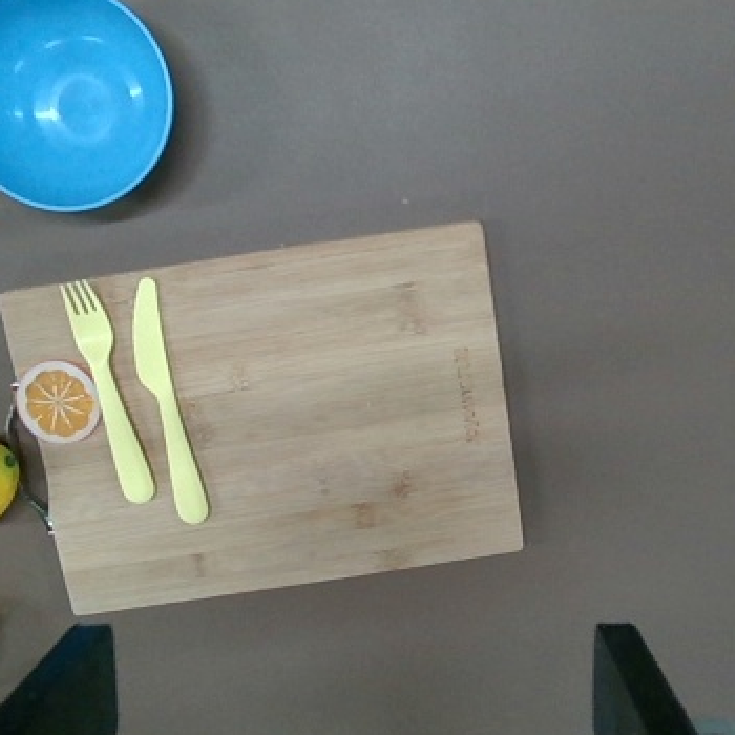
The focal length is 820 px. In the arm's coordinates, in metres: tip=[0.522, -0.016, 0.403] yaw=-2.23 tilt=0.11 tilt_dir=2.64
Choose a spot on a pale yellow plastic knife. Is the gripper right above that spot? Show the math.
Pale yellow plastic knife: pixel (152, 351)
Spot straight below the gripper: (382, 310)
Offset right in the picture ~ -0.155 m
Offset up in the picture ~ -0.023 m
Picture right, in the arm's axes = (cos(yaw), sin(yaw)) = (cos(-2.23), sin(-2.23)) = (-0.612, -0.790)
Picture up, in the arm's axes = (-sin(yaw), cos(yaw)) = (0.790, -0.612)
Move = offset right * picture right + offset up * picture up = -0.155 * (-0.612, -0.790) + (-0.023) * (0.790, -0.612) = (0.077, 0.137) m
Target = tip + move = (0.522, -0.016) + (0.077, 0.137) = (0.599, 0.121) m
Length of the move = sqrt(0.077**2 + 0.137**2) = 0.157 m
Lined up (within 0.02 m)? 0.157 >= 0.02, so no
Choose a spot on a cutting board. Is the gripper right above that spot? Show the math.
Cutting board: pixel (339, 372)
Spot straight below the gripper: (382, 310)
Offset right in the picture ~ -0.031 m
Offset up in the picture ~ -0.042 m
Picture right, in the arm's axes = (cos(yaw), sin(yaw)) = (cos(-2.23), sin(-2.23)) = (-0.612, -0.790)
Picture up, in the arm's axes = (-sin(yaw), cos(yaw)) = (0.790, -0.612)
Move = offset right * picture right + offset up * picture up = -0.031 * (-0.612, -0.790) + (-0.042) * (0.790, -0.612) = (-0.014, 0.050) m
Target = tip + move = (0.522, -0.016) + (-0.014, 0.050) = (0.508, 0.034) m
Length of the move = sqrt((-0.014)**2 + 0.050**2) = 0.052 m
Lined up (within 0.02 m)? 0.052 >= 0.02, so no
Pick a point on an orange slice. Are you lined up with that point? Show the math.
Orange slice: pixel (57, 393)
Spot straight below the gripper: (382, 310)
Offset right in the picture ~ -0.222 m
Offset up in the picture ~ -0.050 m
Picture right, in the arm's axes = (cos(yaw), sin(yaw)) = (cos(-2.23), sin(-2.23)) = (-0.612, -0.790)
Picture up, in the arm's axes = (-sin(yaw), cos(yaw)) = (0.790, -0.612)
Move = offset right * picture right + offset up * picture up = -0.222 * (-0.612, -0.790) + (-0.050) * (0.790, -0.612) = (0.096, 0.206) m
Target = tip + move = (0.522, -0.016) + (0.096, 0.206) = (0.618, 0.190) m
Length of the move = sqrt(0.096**2 + 0.206**2) = 0.227 m
Lined up (within 0.02 m)? 0.227 >= 0.02, so no
